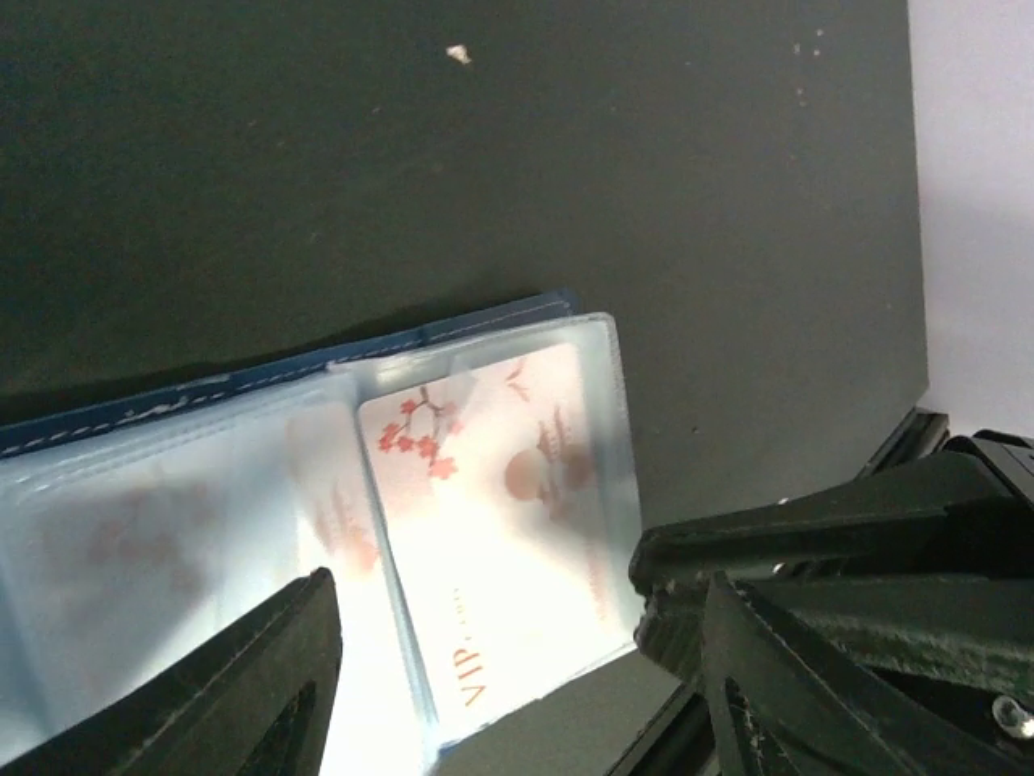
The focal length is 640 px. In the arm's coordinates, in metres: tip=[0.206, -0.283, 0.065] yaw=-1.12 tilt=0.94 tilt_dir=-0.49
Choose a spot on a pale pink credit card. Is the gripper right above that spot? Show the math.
Pale pink credit card: pixel (482, 461)
Spot straight below the gripper: (360, 566)
Offset right in the image ≈ 0.027 m
Offset up in the image ≈ 0.020 m
Image right, in the arm's axes = (cos(yaw), sin(yaw)) = (cos(-1.12), sin(-1.12)) = (0.436, -0.900)
Image up, in the arm's axes = (-sin(yaw), cos(yaw)) = (0.900, 0.436)
Move = offset right · image right + offset up · image up = 0.027 · (0.436, -0.900) + 0.020 · (0.900, 0.436) = (0.030, -0.016) m
New position = tip + move = (0.206, -0.283) + (0.030, -0.016) = (0.236, -0.299) m
Distance to move = √(0.030² + (-0.016)²) = 0.034 m
Lined up (within 0.02 m)? 0.034 ≥ 0.02, so no
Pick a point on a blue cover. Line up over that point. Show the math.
Blue cover: pixel (91, 421)
Spot straight below the gripper: (360, 566)
Offset right in the image ≈ -0.044 m
Offset up in the image ≈ 0.028 m
Image right, in the arm's axes = (cos(yaw), sin(yaw)) = (cos(-1.12), sin(-1.12)) = (0.436, -0.900)
Image up, in the arm's axes = (-sin(yaw), cos(yaw)) = (0.900, 0.436)
Move = offset right · image right + offset up · image up = -0.044 · (0.436, -0.900) + 0.028 · (0.900, 0.436) = (0.006, 0.052) m
New position = tip + move = (0.206, -0.283) + (0.006, 0.052) = (0.212, -0.231) m
Distance to move = √(0.006² + 0.052²) = 0.052 m
Lined up before moving (within 0.02 m)? 0.052 ≥ 0.02, so no
